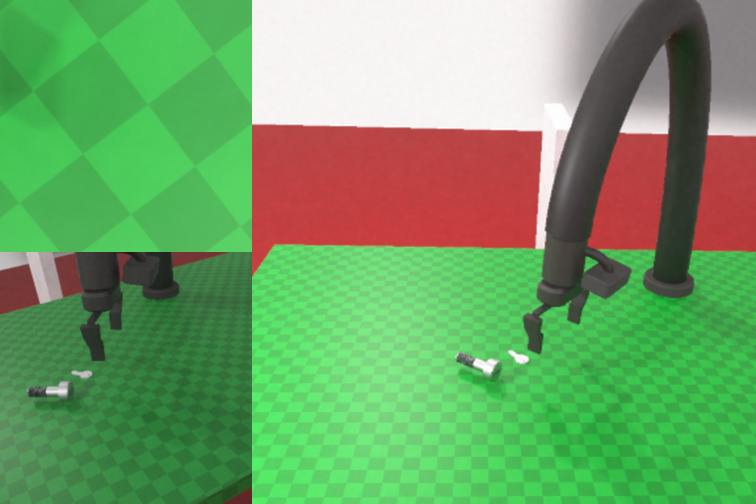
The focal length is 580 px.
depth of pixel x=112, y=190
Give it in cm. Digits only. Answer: 14.5
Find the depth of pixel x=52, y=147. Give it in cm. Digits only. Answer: 14.0
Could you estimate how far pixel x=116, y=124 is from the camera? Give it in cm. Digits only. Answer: 14.2
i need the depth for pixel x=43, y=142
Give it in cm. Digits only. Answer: 14.0
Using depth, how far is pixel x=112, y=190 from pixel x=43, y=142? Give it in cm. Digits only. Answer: 2.1
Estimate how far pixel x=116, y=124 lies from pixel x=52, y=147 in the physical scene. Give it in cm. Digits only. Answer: 1.7
